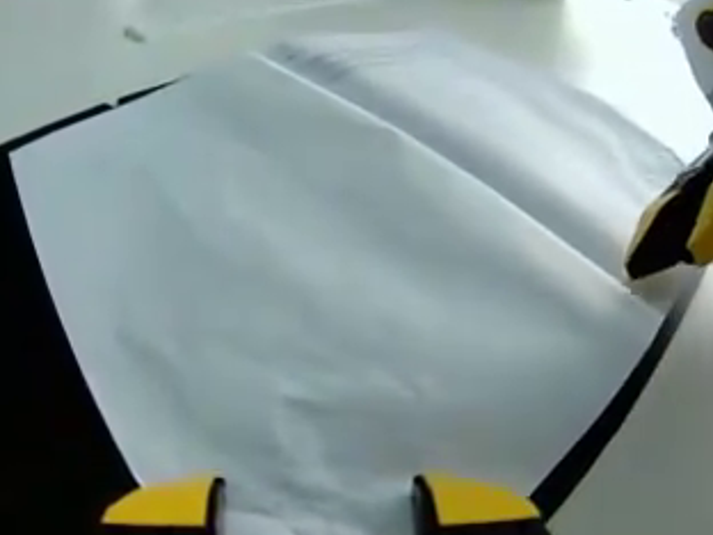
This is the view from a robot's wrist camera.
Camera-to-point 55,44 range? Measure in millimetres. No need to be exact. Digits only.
364
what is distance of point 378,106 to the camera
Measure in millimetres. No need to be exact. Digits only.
264
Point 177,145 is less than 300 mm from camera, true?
yes
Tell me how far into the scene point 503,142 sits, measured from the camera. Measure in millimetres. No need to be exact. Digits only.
251
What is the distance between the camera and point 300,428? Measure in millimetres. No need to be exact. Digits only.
135
